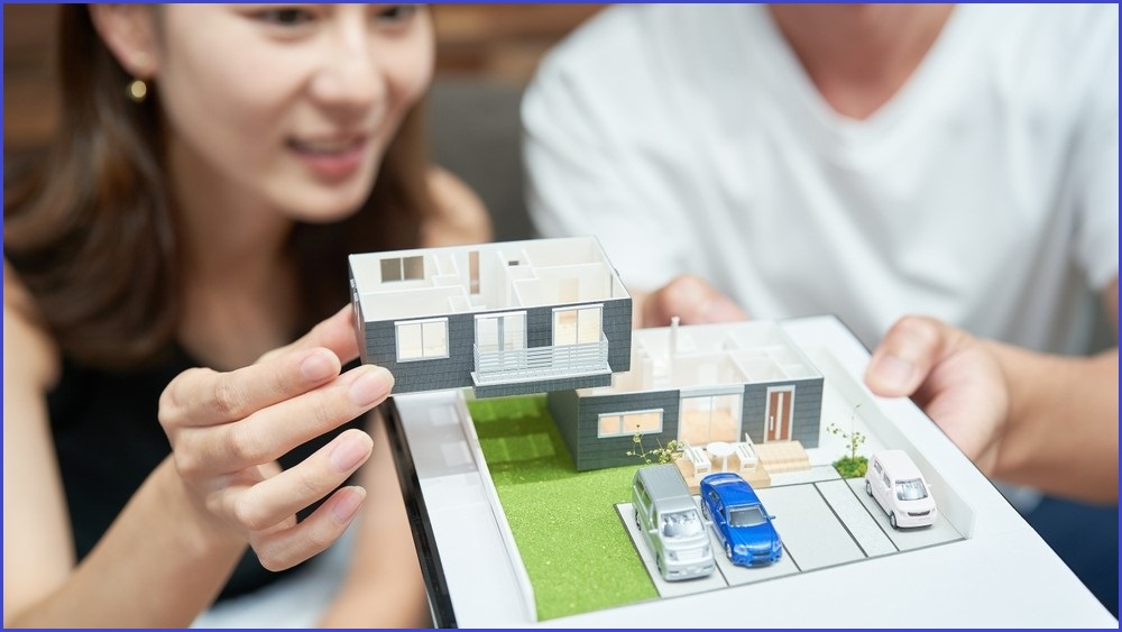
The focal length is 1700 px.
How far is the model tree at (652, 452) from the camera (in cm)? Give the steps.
Opposite edges: (631, 443), (683, 452)
Physical span ≈ 2.1 cm
Span in the image = sqrt((683 - 631)^2 + (452 - 443)^2) = 53 px
Depth = focal length * physical span / span in the image = 1700 * 2.1 / 53 = 67.4 cm
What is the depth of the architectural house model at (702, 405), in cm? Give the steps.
Opposite edges: (548, 407), (823, 379)
Physical span ≈ 11.1 cm
Span in the image = sqrt((823 - 548)^2 + (407 - 379)^2) = 276 px
Depth = focal length * physical span / span in the image = 1700 * 11.1 / 276 = 68.4 cm
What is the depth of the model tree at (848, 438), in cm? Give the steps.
Opposite edges: (852, 408), (864, 476)
Physical span ≈ 2.7 cm
Span in the image = sqrt((864 - 852)^2 + (476 - 408)^2) = 69 px
Depth = focal length * physical span / span in the image = 1700 * 2.7 / 69 = 66.5 cm
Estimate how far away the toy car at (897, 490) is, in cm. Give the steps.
Opposite edges: (874, 453), (926, 528)
Physical span ≈ 3.4 cm
Span in the image = sqrt((926 - 874)^2 + (528 - 453)^2) = 91 px
Depth = focal length * physical span / span in the image = 1700 * 3.4 / 91 = 63.5 cm
